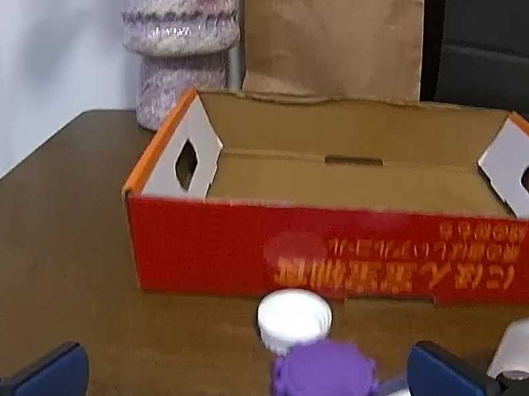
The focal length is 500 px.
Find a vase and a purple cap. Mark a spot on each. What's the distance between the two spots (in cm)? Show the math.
Vase: at (178, 19), depth ≈ 48.3 cm
Purple cap: at (324, 384), depth ≈ 23.2 cm
Gap across the image ≈ 30.8 cm
Depth gap = 48.3 - 23.2 = 25.1 cm
Distance = √(gap across the image² + depth gap²) = √(30.8² + 25.1²) = 39.7 cm
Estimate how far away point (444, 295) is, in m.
0.30
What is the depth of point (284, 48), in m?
0.55
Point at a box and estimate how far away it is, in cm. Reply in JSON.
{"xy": [223, 182], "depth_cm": 45.1}
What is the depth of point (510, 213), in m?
0.42
